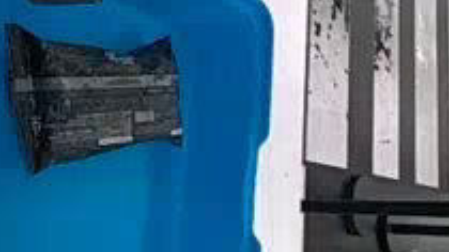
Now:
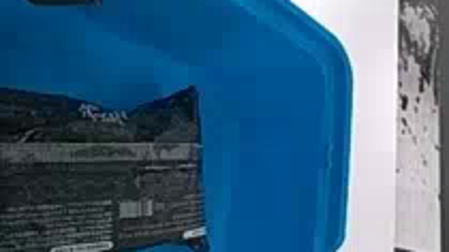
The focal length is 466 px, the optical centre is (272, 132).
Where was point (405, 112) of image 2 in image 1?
[318, 38]
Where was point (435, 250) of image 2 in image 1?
[342, 162]
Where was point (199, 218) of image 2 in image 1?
[179, 123]
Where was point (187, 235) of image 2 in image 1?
[172, 133]
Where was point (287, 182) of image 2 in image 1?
[231, 100]
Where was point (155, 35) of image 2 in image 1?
out of view
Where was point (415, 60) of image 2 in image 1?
out of view
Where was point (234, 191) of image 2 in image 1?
[194, 106]
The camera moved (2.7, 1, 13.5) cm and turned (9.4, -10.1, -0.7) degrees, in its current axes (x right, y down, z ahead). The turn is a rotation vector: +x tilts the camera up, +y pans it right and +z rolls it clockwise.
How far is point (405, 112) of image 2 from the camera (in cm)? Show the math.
Same point in image 1: (318, 38)
Lens distortion: small
With the camera's turn undone = (318, 38) rotated by (-9.4, 10.1, 0.7) degrees = (402, 115)
Disparity in x = 402 - 405 = -3 px, too small to triangulate
Depth ≈ 204.3 cm
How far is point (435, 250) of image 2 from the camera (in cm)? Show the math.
Same point in image 1: (342, 162)
Lens distortion: small
With the camera's turn undone = (342, 162) rotated by (-9.4, 10.1, 0.7) degrees = (431, 245)
Disparity in y = 245 - 250 = -5 px, too small to triangulate
Depth ≈ 204.7 cm
